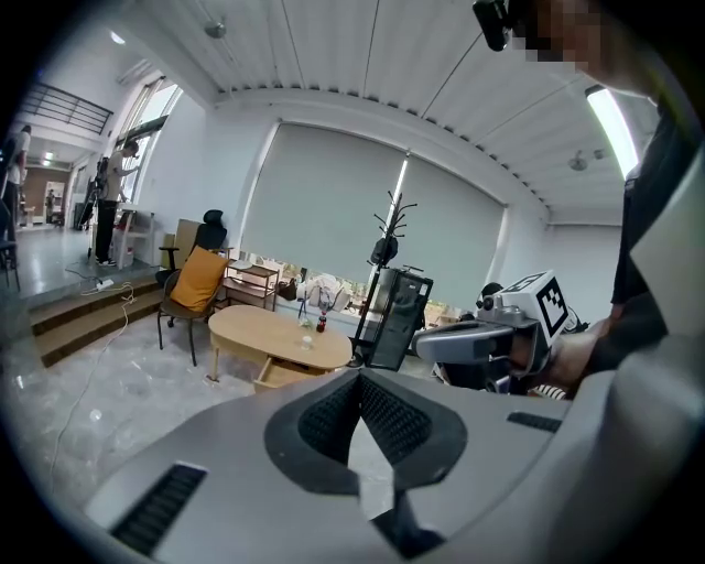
The image puts pixel (209, 232) at a depth of 150 centimeters.
Looking at pixel (259, 154) and pixel (205, 288), the camera sits closer to pixel (205, 288).
The distance from the camera to pixel (271, 197) comes out to 183 centimeters.
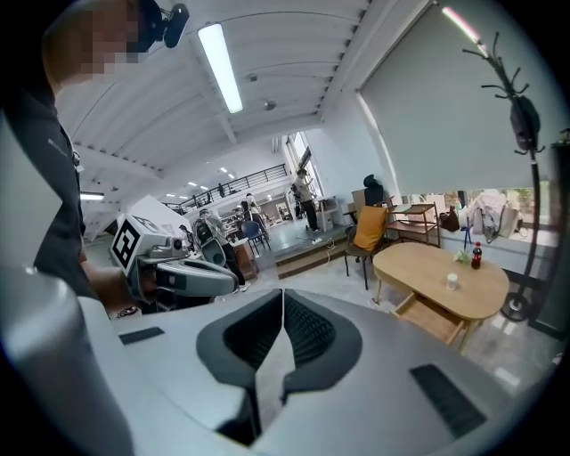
The image puts pixel (395, 256) at a depth of 91 centimeters.
Looking at pixel (336, 126) and pixel (389, 276), the camera sits closer to pixel (389, 276).
The distance from the camera to pixel (280, 268) comes out to 233 centimeters.
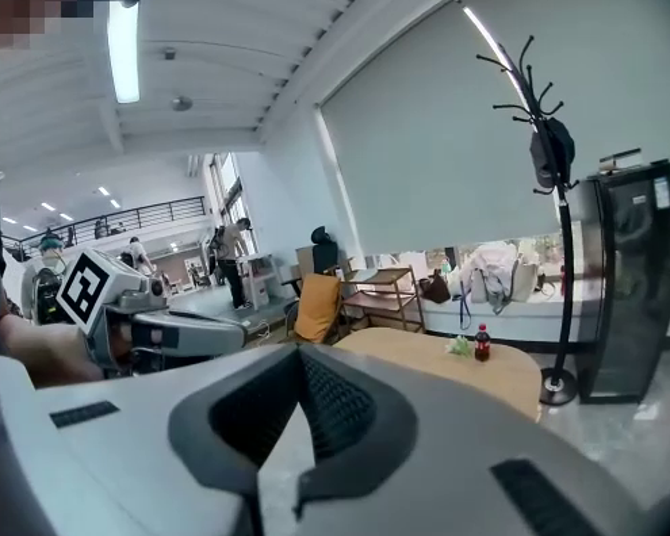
The image puts pixel (256, 125) at a depth of 243 centimeters.
Looking at pixel (311, 87) and pixel (416, 81), the camera sits closer to pixel (416, 81).
The distance from the camera to pixel (374, 117) comes out to 161 centimeters.
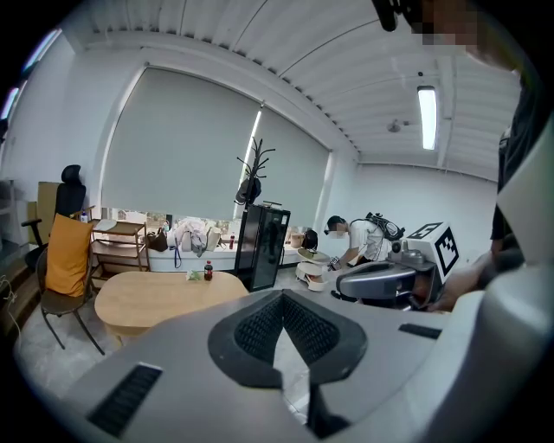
The image puts pixel (309, 244) at a depth of 246 centimeters.
Looking at pixel (354, 219) and pixel (318, 266), the camera sits closer to pixel (318, 266).
The distance from the camera to pixel (322, 182) comes out to 265 centimeters.
